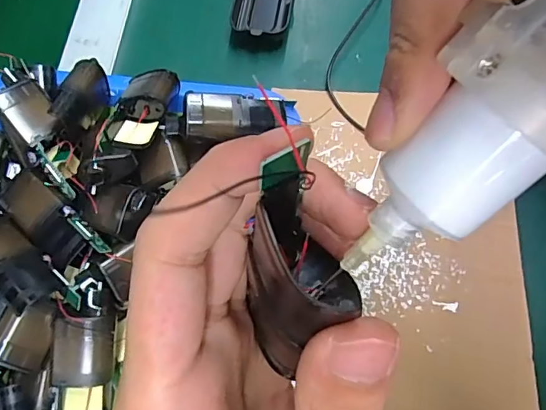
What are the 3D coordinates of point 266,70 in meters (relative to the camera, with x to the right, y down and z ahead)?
(-0.006, -0.121, 0.417)

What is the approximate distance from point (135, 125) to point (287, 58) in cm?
15.8

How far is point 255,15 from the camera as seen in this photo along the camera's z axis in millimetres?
430

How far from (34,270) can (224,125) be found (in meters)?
0.157

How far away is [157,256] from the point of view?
0.353ft

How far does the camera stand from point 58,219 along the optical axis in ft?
1.020

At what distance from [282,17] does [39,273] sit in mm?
297

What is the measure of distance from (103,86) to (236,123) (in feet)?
0.388

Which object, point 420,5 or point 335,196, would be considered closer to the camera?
point 420,5

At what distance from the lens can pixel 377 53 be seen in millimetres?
425

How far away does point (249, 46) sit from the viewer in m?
0.426

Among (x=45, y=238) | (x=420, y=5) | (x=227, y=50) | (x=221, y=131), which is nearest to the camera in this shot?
(x=420, y=5)

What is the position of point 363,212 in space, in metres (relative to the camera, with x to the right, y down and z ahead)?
(0.021, 0.001, 0.115)

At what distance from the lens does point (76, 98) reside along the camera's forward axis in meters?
0.326

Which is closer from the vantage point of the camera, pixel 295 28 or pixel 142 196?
pixel 142 196

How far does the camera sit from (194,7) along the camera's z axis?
0.444m

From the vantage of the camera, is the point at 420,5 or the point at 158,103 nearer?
the point at 420,5

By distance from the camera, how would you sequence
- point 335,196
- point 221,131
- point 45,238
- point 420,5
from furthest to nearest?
point 221,131 > point 45,238 > point 335,196 > point 420,5

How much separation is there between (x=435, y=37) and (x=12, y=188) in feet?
1.057

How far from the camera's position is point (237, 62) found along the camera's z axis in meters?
0.420

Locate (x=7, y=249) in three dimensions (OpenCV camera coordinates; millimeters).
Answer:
(-166, 27, 297)

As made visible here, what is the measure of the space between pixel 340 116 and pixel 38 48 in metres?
0.351

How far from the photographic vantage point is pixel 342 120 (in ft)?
1.300
